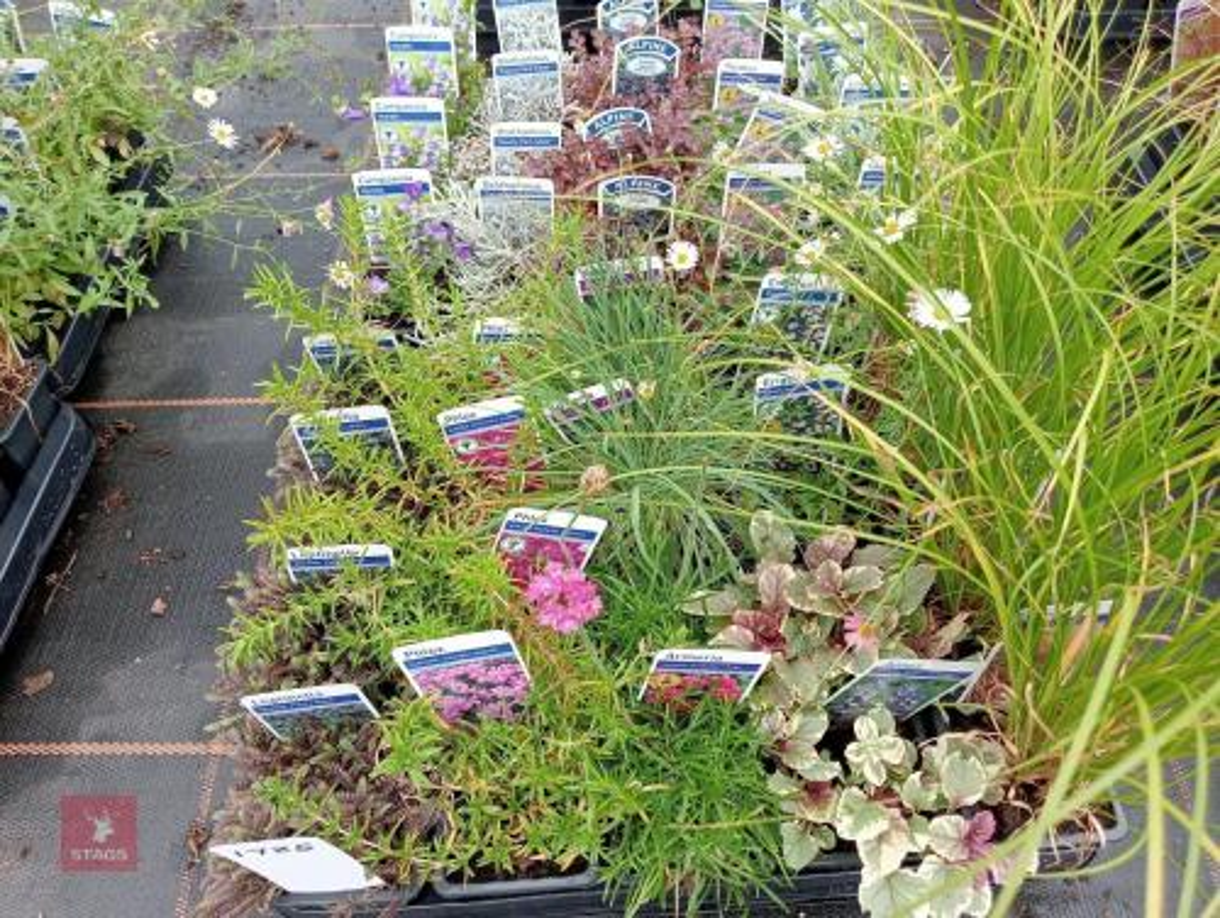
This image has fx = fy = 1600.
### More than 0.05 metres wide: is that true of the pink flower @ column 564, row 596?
No.

